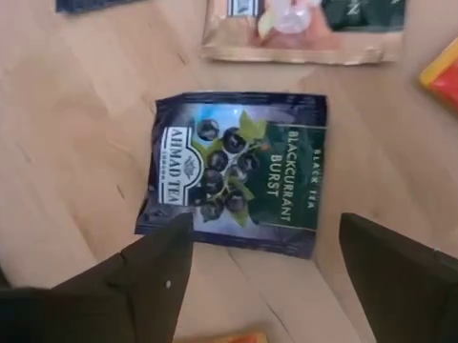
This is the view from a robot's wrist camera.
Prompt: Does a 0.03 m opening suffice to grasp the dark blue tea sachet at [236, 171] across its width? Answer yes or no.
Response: No

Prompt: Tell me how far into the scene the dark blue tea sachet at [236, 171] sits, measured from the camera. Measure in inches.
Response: About 5.0 in

